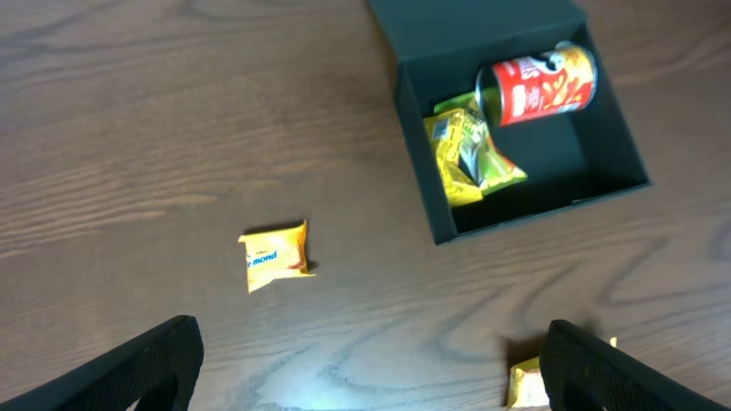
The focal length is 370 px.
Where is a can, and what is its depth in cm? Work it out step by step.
Location: (531, 87)
Opposite edges: (531, 56), (544, 115)
Span in the image = √((544 - 531)² + (115 - 56)²) = 60 px
Actual span ≈ 6.2 cm
Depth = focal length · actual span / span in the image = 370 · 6.2 / 60 = 38.2 cm
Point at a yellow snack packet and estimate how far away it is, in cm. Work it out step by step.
Location: (275, 247)
Opposite edges: (246, 263), (304, 250)
Span in the image = √((304 - 246)² + (263 - 250)²) = 59 px
Actual span ≈ 6.1 cm
Depth = focal length · actual span / span in the image = 370 · 6.1 / 59 = 38.3 cm
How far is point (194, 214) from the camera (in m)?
0.415
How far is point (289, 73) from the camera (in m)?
0.445
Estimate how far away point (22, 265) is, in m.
0.404
